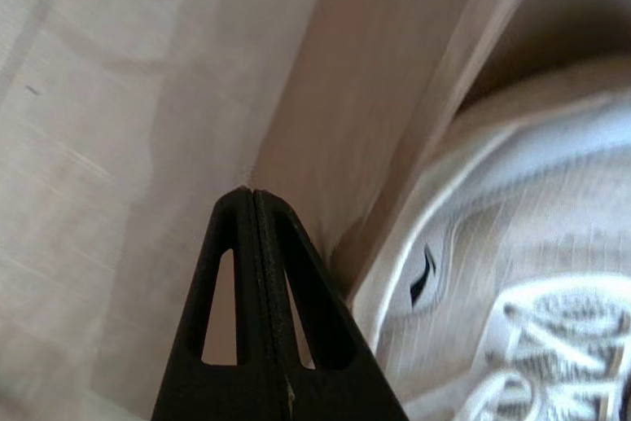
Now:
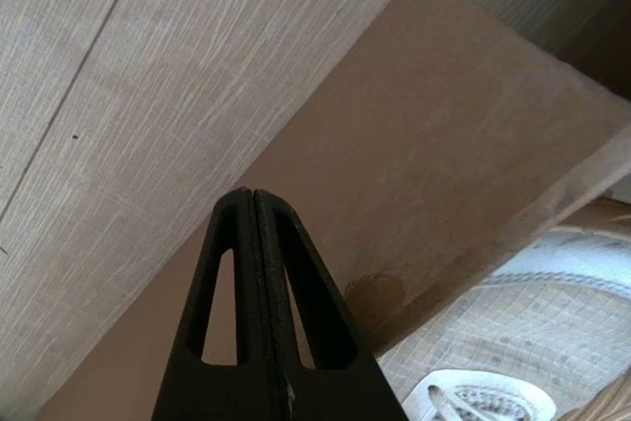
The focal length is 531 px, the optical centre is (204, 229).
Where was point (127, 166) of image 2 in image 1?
[86, 122]
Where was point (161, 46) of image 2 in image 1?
out of view
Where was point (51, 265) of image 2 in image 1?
[10, 225]
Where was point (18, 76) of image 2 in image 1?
out of view
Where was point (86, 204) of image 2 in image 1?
[45, 162]
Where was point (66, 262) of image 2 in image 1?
[25, 222]
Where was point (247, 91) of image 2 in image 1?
[207, 46]
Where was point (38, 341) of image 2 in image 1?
out of view
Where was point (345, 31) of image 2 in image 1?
out of view
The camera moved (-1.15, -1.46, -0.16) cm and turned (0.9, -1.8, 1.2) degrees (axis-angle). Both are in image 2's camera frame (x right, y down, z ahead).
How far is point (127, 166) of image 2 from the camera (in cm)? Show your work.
Same point in image 1: (86, 122)
Lens distortion: small
Corrected for the turn = (86, 122) rotated by (-0.9, 1.8, -1.2) degrees = (102, 134)
Parallax in y = 134 - 166 = -32 px
Pixels from centre = 134 - 229 = -95 px
Depth = (focal length · move down - pixels from centre · move ahead) / parallax = (531 · (-1.46) - (-95) · (-0.16)) / (-32) = (-775.26 - 15.2) / (-32) = -790.46 / (-32) = 24.7 cm
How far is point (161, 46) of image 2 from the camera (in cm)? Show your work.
Same point in image 1: out of view, so can't triangulate
Depth ≈ 21.6 cm
